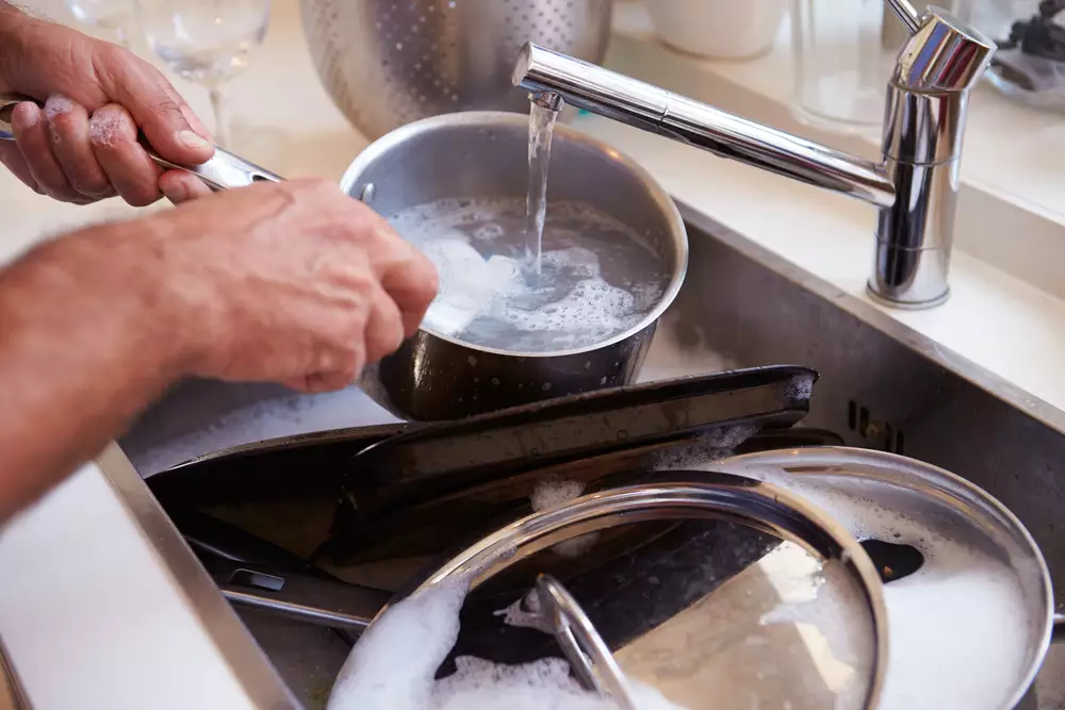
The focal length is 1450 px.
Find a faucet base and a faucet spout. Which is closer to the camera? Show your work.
Faucet base: pixel (905, 303), depth ≈ 80.0 cm
Faucet spout: pixel (699, 126), depth ≈ 71.1 cm
Comparison: 71.1 < 80.0
Closer to the camera: faucet spout
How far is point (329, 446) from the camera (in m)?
0.71
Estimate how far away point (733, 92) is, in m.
0.98
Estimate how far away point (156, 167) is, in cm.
73.6
